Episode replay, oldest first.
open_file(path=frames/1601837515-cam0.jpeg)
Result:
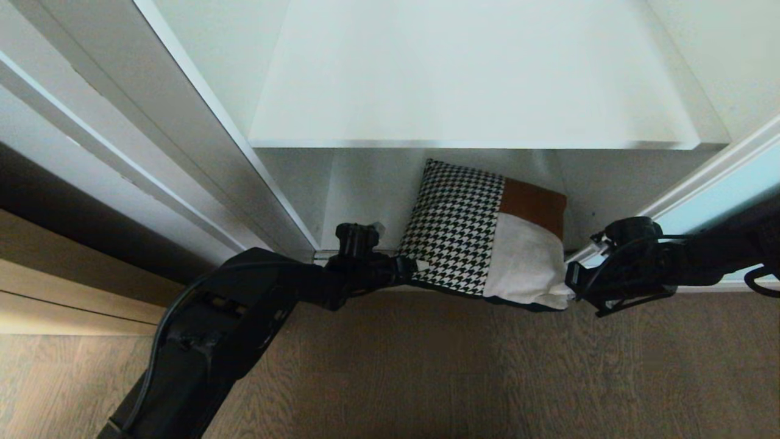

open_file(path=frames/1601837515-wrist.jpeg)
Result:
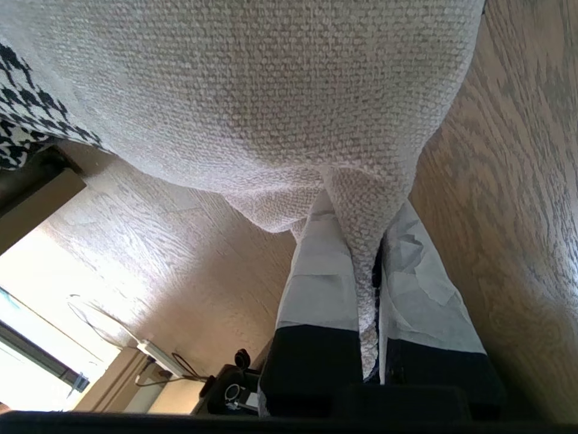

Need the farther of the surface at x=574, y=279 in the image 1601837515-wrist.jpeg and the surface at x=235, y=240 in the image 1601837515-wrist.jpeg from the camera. the surface at x=235, y=240 in the image 1601837515-wrist.jpeg
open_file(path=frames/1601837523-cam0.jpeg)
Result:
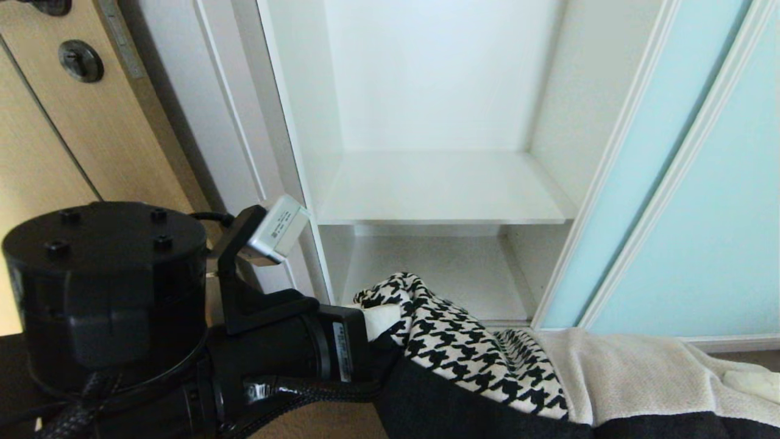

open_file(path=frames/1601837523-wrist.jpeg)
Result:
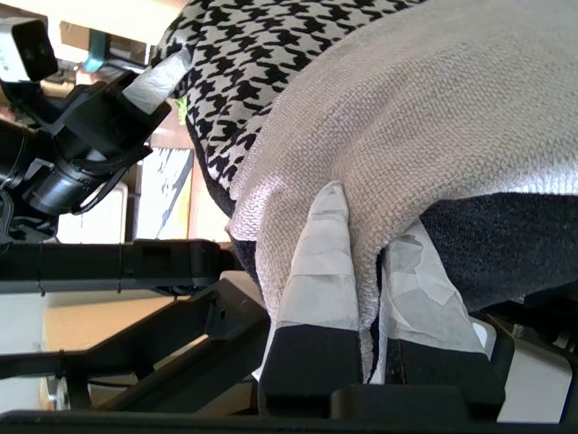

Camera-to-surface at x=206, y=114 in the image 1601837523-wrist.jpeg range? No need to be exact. 11 in
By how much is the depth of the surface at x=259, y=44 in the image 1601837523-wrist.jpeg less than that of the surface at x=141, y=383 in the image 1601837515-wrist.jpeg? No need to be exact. 49 in
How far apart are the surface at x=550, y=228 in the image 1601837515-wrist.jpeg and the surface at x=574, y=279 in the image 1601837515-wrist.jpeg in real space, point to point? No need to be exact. 3 in
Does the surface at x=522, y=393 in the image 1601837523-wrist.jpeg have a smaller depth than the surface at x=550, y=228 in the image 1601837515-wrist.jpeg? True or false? false
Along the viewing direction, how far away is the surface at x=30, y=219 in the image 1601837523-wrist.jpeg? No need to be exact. 16 in
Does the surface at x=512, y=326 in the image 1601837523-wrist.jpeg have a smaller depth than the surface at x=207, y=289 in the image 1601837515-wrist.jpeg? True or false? true
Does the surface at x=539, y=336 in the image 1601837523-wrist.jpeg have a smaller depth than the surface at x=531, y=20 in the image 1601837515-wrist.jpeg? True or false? false
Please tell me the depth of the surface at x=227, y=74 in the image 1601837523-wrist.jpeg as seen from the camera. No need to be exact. 11 in
